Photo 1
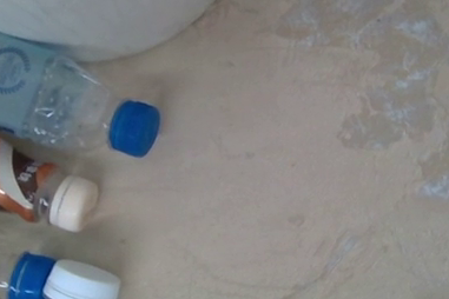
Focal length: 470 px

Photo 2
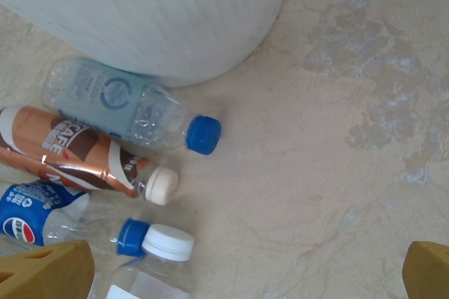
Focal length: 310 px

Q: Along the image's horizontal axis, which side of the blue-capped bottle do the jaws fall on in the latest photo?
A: right
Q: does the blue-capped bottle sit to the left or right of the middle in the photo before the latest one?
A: left
